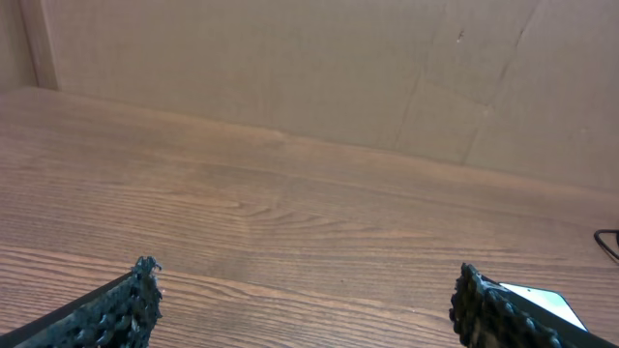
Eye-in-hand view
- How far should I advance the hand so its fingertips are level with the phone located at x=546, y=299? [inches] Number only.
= 6.9
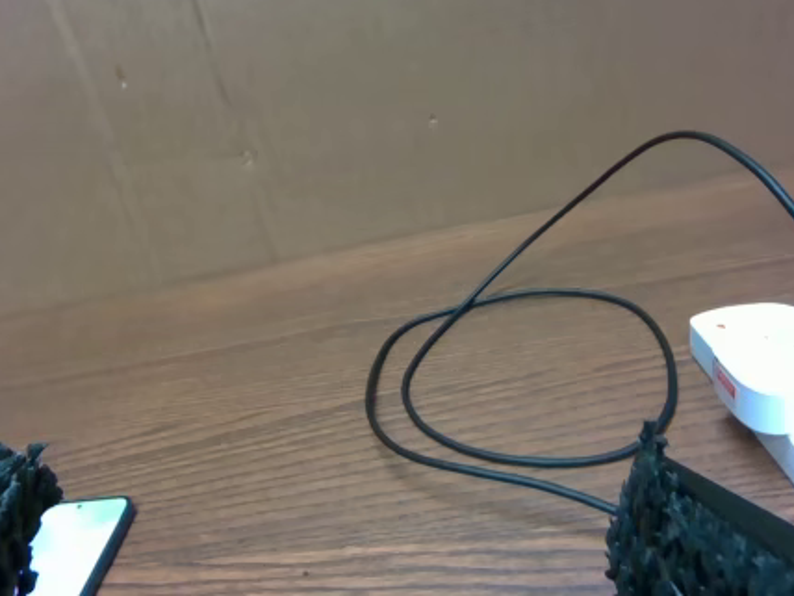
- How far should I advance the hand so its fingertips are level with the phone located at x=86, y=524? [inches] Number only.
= 7.5
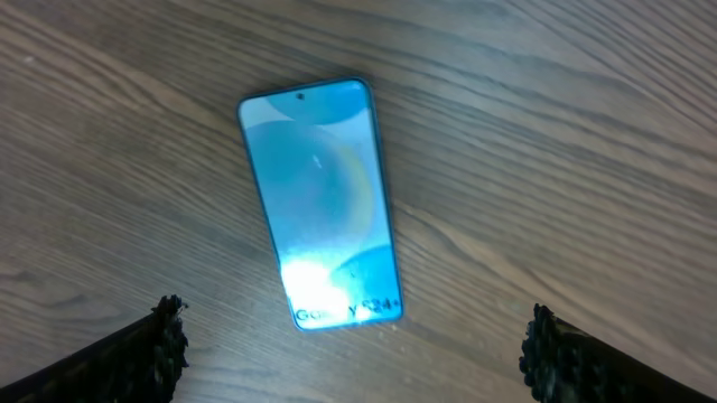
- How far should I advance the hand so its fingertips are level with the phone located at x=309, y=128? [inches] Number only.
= 5.1
